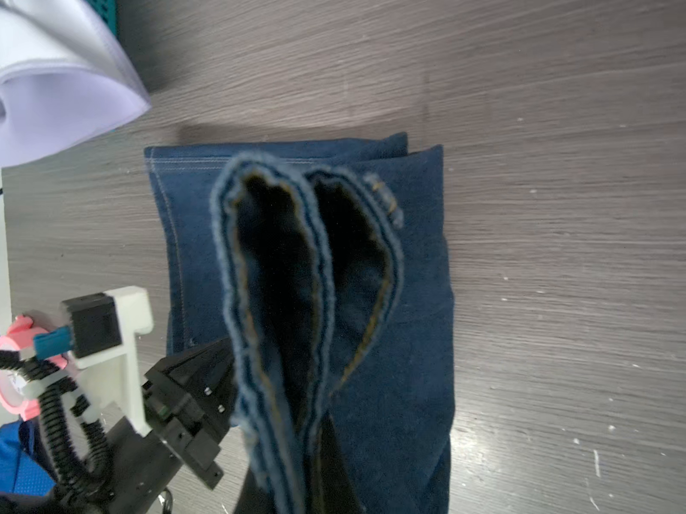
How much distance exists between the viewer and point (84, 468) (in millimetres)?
151

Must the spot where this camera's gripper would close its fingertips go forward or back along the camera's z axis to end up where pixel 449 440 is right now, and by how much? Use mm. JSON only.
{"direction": "forward", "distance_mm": 144}

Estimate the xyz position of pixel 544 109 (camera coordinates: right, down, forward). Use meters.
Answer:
(0.130, -0.091, 0.213)

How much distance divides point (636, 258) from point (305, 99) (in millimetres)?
253

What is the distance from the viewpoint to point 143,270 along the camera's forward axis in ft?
1.018

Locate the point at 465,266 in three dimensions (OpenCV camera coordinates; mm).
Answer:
(88, 7, 228)

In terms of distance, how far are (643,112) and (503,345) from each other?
6.16 inches

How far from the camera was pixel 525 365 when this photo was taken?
0.732 feet

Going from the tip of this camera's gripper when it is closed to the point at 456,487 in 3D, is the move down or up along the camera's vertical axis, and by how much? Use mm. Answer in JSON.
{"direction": "down", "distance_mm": 118}

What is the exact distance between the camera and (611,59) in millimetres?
204

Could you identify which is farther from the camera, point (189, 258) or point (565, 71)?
point (189, 258)

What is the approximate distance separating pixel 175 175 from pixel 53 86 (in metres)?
0.105

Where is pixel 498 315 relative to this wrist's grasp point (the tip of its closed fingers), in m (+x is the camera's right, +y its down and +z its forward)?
(0.124, -0.012, 0.133)

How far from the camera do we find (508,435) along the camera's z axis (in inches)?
8.98

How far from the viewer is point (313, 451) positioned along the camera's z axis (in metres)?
0.064

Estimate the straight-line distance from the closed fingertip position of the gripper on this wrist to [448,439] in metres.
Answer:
0.190

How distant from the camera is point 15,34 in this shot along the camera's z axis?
0.188 meters

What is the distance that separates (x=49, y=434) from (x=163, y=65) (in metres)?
0.324

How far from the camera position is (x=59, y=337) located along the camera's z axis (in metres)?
0.143

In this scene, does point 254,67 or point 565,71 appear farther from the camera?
point 254,67

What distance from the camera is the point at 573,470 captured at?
0.220 m

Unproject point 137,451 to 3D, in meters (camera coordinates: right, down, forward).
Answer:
(-0.138, 0.123, 0.174)

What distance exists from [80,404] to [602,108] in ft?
1.194

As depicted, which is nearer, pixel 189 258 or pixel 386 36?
pixel 386 36

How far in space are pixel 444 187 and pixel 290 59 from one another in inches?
6.70
